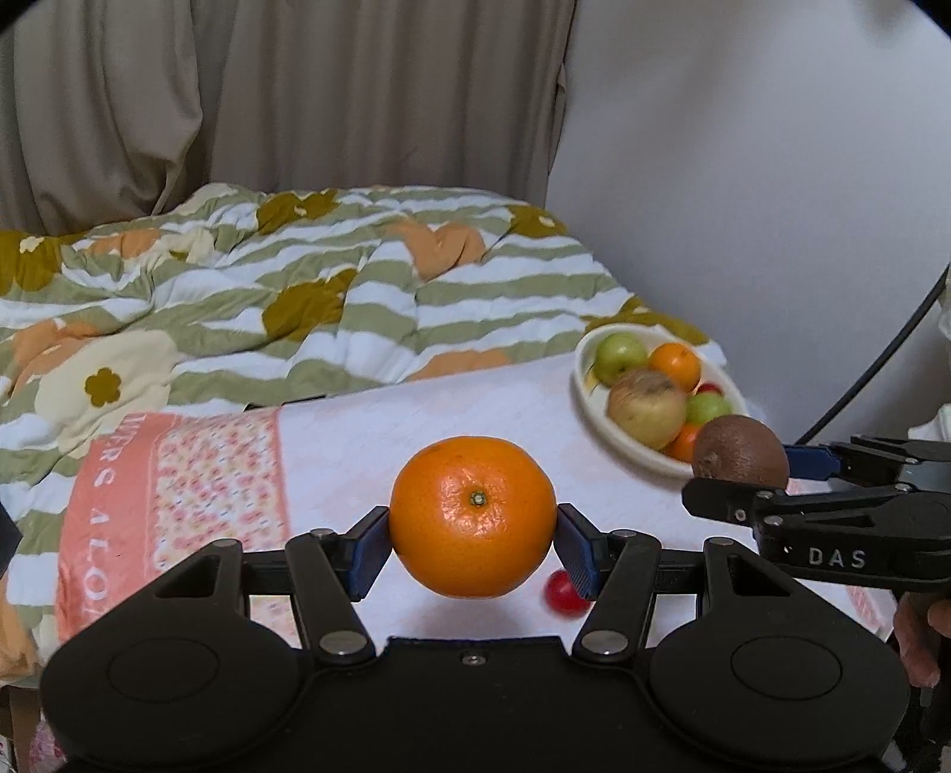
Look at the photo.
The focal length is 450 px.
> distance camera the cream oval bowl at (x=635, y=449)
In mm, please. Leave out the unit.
346
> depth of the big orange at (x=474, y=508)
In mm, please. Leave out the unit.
130
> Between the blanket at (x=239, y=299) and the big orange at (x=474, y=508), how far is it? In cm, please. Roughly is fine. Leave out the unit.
75
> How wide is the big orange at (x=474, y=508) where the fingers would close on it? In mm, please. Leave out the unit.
53
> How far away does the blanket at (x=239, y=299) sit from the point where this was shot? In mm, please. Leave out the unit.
702
